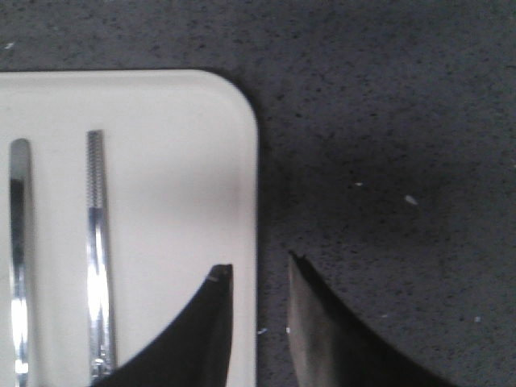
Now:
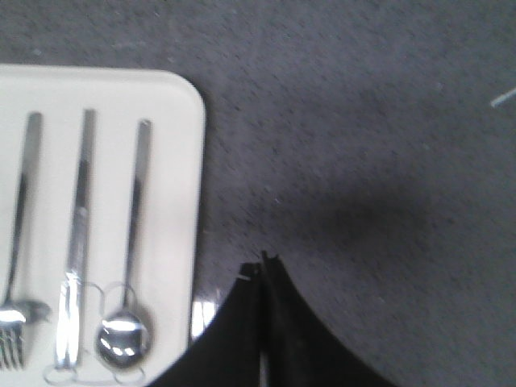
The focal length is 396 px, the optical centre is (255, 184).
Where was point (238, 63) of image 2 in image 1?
[297, 45]
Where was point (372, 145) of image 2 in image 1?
[486, 154]
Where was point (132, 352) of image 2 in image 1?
out of view
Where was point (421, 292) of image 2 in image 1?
out of view
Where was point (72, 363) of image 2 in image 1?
out of view
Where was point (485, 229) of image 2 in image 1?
out of view
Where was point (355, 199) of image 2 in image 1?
[462, 230]
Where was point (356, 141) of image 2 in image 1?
[465, 149]
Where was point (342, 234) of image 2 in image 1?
[445, 276]
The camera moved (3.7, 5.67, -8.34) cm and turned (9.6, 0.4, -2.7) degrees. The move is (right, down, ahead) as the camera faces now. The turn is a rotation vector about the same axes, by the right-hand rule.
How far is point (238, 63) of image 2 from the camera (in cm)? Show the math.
Match in image 1: (297, 45)
Lens distortion: small
Corrected for the turn = (297, 45) rotated by (-9.6, -0.4, 2.7) degrees = (297, 118)
Disparity in x = 297 − 238 = 59 px
Pixels from centre = 297 − 255 = 42 px
Depth = (focal length × move right − pixels from centre × move ahead) ÷ disparity = (396 × 3.7 − 42 × (-8.34)) ÷ 59 = (1465.2 − (-350.28)) ÷ 59 = 1815.48 ÷ 59 = 30.8 cm
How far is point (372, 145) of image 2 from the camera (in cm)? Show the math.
Match in image 1: (486, 154)
Lens distortion: small
Corrected for the turn = (486, 154) rotated by (-9.6, -0.4, 2.7) degrees = (483, 231)
Disparity in x = 483 − 372 = 111 px
Pixels from centre = 483 − 255 = 228 px
Depth = (focal length × move right − pixels from centre × move ahead) ÷ disparity = (396 × 3.7 − 228 × (-8.34)) ÷ 111 = (1465.2 − (-1901.52)) ÷ 111 = 3366.72 ÷ 111 = 30.3 cm
